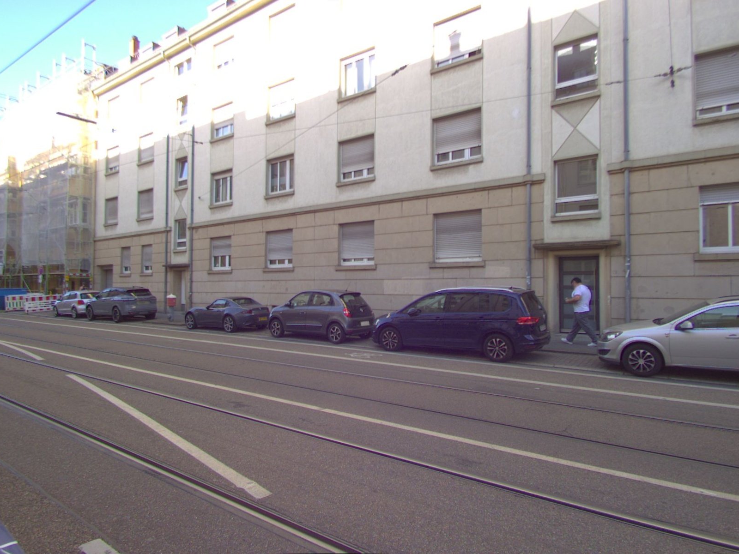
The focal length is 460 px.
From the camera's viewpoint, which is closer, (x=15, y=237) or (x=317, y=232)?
(x=317, y=232)

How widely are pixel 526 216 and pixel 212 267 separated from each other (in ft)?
50.9

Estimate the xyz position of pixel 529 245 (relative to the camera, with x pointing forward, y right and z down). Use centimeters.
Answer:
(1398, 470, -90)

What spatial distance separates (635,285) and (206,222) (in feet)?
61.5

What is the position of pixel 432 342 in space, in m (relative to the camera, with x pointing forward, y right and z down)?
(11.29, 1.51, 1.54)

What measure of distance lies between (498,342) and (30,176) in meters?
36.3

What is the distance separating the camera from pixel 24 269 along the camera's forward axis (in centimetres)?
3723

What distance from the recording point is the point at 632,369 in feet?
30.7

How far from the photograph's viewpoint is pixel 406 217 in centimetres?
1644

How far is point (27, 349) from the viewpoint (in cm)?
1070

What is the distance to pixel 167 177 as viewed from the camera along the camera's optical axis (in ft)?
82.4

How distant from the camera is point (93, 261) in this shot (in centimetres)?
2991

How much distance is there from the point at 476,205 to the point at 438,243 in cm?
179

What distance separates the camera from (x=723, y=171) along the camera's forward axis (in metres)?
11.6

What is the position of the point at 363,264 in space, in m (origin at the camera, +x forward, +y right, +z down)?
(17.72, -0.27, -0.47)

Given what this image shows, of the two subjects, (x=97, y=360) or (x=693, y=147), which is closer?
(x=97, y=360)

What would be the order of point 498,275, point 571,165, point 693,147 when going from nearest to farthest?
1. point 693,147
2. point 498,275
3. point 571,165

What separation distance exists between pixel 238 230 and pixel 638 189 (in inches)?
630

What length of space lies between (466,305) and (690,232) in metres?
5.82

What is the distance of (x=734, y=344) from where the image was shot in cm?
834

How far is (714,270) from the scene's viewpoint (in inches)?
461

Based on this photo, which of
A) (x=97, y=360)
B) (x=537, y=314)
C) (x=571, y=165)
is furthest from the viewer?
(x=571, y=165)

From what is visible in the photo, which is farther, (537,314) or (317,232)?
(317,232)
